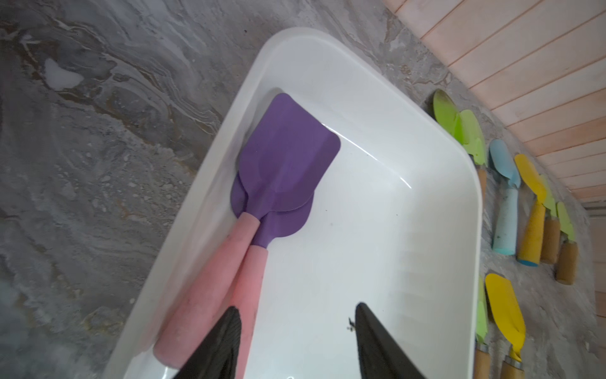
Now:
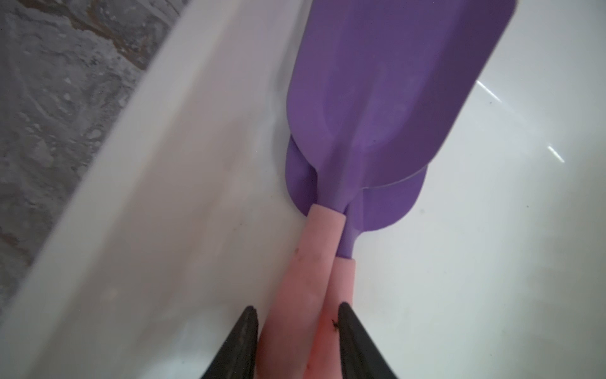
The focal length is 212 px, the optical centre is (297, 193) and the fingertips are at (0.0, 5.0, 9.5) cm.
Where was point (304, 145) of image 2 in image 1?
[244, 181]
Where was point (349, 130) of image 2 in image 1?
[269, 179]
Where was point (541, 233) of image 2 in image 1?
[404, 231]
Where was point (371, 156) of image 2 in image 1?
[278, 195]
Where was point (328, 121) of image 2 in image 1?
[262, 171]
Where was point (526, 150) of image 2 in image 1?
[388, 182]
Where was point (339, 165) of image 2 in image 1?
[261, 195]
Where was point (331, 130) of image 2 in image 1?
[261, 177]
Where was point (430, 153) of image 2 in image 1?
[309, 195]
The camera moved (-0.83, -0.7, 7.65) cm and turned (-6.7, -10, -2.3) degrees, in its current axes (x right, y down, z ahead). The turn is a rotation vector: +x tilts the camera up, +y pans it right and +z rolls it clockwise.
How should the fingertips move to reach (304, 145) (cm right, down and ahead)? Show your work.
In image 1: (244, 181)
Lens distortion: small, but non-square pixels can throw off triangulation
Depth ≈ 9.8 cm
Right of the camera = (x - centre x) × depth / focal length = (304 - 297) × 9.8 / 212 = 0.3 cm
Down from the camera = (y - centre y) × depth / focal length = (145 - 193) × 9.8 / 212 = -2.2 cm
From the fingertips = (right, down, depth) - fingertips = (0.3, -2.2, 9.8) - (0.0, 5.0, 9.5) = (0.3, -7.2, 0.3) cm
Between the fingers? no
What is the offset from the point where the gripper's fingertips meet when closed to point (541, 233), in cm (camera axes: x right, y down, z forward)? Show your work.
In image 1: (404, 231)
Lens distortion: small
Corrected for the turn = (404, 231) rotated by (6.7, 10, 2.3) degrees = (452, 214)
Parallax in x = 452 - 541 = -89 px
Pixels from centre = 452 - 297 = 155 px
Depth = (focal length × move right - pixels from centre × move ahead) / parallax = (212 × (-0.83) - 155 × 7.65) / (-89) = (-175.96 - 1185.75) / (-89) = -1361.71 / (-89) = 15.3 cm
Right of the camera ≈ 17.6 cm
Down from the camera ≈ 2.7 cm
From the fingertips = (right, down, depth) - fingertips = (17.6, 2.7, 15.3) - (0.0, 5.0, 9.5) = (17.6, -2.3, 5.8) cm
Between the fingers? no
